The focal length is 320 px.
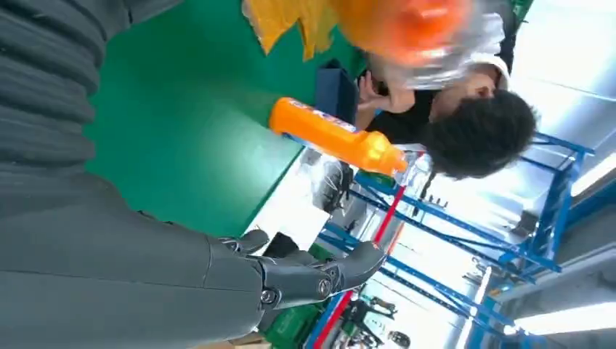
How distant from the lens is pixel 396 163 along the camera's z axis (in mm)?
566

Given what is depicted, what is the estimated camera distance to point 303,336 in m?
2.43

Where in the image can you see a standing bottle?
(330, 139)

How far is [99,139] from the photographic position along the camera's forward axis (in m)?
0.36

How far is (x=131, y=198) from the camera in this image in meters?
0.43
